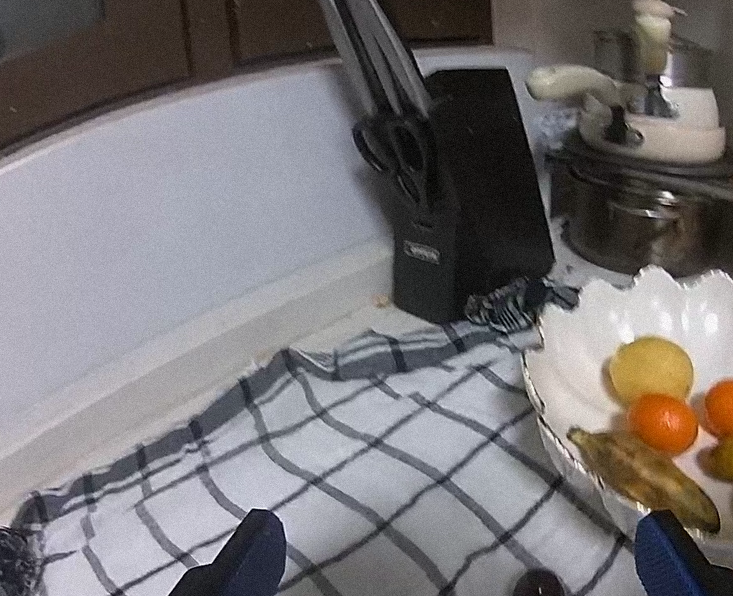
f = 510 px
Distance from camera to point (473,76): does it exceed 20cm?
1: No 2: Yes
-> 2: Yes
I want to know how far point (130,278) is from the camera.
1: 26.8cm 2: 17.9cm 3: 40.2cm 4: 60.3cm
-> 3: 40.2cm
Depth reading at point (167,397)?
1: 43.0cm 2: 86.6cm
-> 1: 43.0cm
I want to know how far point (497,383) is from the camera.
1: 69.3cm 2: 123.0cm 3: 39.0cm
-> 3: 39.0cm
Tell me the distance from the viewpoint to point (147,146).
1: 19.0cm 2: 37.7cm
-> 2: 37.7cm
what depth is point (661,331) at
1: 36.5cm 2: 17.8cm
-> 1: 36.5cm
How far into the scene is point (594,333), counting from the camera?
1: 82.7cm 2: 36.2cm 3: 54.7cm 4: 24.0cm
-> 2: 36.2cm
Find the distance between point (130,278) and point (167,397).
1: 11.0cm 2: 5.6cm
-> 1: 11.0cm
